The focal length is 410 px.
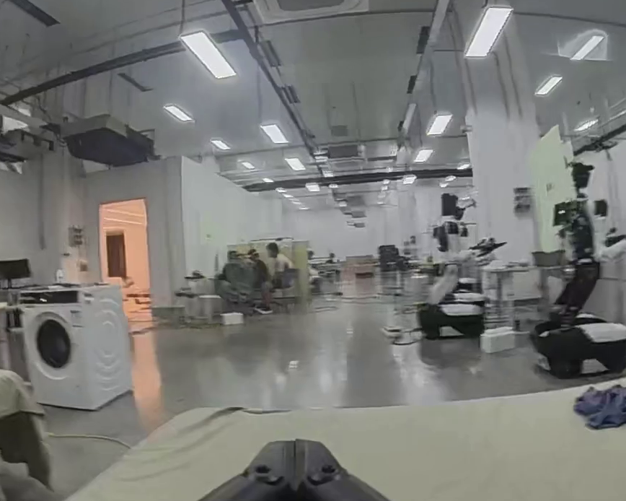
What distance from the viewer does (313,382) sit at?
315.0 centimetres

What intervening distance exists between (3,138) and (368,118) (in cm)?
776.1

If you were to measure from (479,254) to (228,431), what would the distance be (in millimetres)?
3774

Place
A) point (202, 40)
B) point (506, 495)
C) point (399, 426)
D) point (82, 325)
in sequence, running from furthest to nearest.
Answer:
point (202, 40) → point (82, 325) → point (399, 426) → point (506, 495)

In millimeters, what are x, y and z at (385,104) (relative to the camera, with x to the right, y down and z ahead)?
(1716, -3446, 9215)

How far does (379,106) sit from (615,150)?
6753 millimetres

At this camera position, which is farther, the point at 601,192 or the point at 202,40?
the point at 202,40

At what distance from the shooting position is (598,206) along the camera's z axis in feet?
7.801

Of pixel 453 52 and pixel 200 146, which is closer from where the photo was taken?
pixel 453 52

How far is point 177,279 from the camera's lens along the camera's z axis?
23.907 feet

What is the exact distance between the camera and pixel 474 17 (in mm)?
6162

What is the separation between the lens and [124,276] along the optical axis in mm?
7389

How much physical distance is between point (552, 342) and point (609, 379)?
1.694 ft

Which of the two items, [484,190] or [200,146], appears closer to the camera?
[484,190]

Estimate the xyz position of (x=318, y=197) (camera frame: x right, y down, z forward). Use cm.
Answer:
(12.0, -115.3, 886.0)

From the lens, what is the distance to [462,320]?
4.113 m

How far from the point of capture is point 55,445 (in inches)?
69.94

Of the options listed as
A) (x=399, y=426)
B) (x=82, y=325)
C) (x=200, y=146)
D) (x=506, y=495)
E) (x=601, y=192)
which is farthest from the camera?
(x=200, y=146)

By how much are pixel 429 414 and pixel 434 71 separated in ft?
25.232

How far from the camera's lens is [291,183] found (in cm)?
832.6

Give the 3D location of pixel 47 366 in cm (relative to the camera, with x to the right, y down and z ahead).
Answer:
(-185.2, 79.6, 239.9)

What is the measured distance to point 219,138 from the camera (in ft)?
28.705

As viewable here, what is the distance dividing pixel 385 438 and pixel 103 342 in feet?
7.627
